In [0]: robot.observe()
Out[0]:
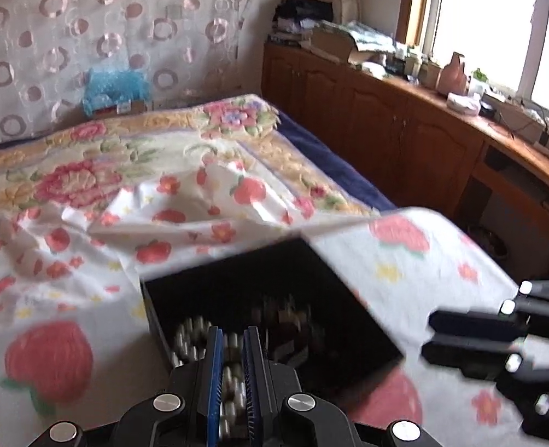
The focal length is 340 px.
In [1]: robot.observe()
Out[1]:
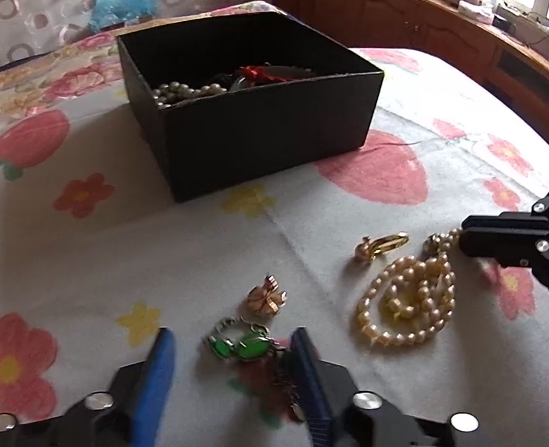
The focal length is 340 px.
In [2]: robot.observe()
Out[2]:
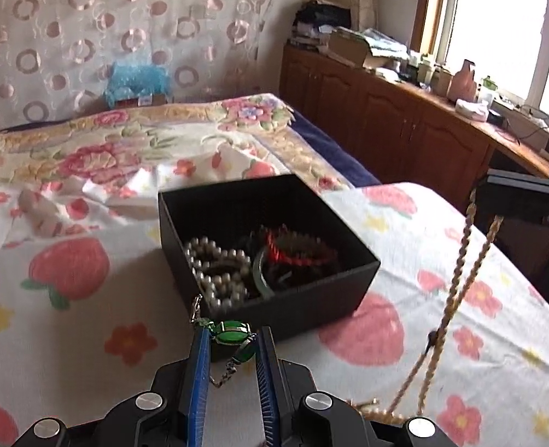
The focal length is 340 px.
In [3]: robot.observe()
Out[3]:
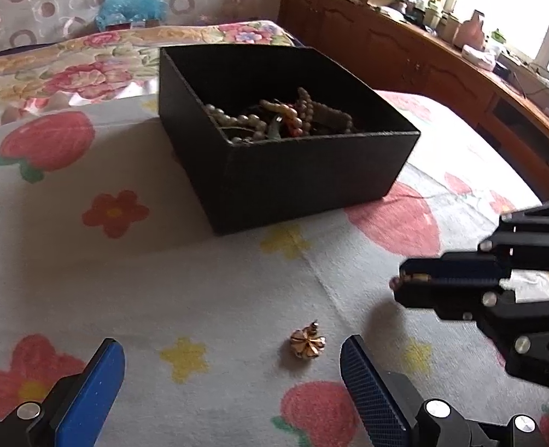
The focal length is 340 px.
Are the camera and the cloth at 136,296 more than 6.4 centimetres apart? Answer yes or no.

yes

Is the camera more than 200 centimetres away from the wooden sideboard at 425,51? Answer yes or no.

no

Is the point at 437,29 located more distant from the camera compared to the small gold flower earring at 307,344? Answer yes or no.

yes

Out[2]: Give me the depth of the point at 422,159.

139 centimetres

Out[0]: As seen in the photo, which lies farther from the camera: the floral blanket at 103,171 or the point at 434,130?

the point at 434,130

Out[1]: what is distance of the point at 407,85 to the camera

29 centimetres

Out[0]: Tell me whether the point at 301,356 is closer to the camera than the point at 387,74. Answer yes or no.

yes

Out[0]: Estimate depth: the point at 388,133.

144 centimetres

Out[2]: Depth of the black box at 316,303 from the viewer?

21 centimetres

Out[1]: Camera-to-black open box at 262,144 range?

17 centimetres

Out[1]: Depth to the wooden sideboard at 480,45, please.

96 centimetres

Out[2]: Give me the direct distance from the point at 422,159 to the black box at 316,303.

138 centimetres

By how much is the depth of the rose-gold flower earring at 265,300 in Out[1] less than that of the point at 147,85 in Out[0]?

158 centimetres

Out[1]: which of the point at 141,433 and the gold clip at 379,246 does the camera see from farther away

the gold clip at 379,246

